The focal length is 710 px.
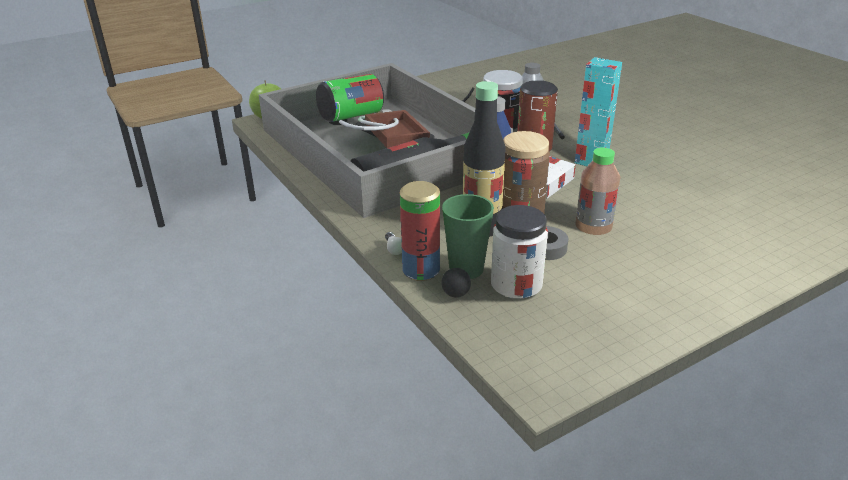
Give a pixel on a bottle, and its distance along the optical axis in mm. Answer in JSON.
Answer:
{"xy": [598, 194], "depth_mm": 1048}

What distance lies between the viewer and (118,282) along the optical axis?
2535 millimetres

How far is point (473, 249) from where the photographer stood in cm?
96.3

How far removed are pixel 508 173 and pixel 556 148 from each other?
30.6 cm

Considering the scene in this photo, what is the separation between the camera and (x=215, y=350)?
2233 millimetres

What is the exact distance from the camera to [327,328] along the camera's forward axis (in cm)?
231.3

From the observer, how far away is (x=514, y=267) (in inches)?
36.39

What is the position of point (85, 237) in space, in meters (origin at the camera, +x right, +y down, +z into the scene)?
(-1.318, -0.010, 2.781)

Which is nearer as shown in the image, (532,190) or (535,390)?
(535,390)

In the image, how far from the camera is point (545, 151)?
3.428 ft

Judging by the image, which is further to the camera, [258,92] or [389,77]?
[389,77]

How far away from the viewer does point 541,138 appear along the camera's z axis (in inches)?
41.82

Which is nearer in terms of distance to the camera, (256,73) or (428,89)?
(428,89)

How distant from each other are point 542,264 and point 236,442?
1296mm

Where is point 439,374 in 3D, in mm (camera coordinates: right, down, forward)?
(46, 402, 2132)

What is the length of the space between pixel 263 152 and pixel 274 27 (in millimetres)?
3954

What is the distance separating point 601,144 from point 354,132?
0.472 meters

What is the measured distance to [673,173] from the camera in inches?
49.01
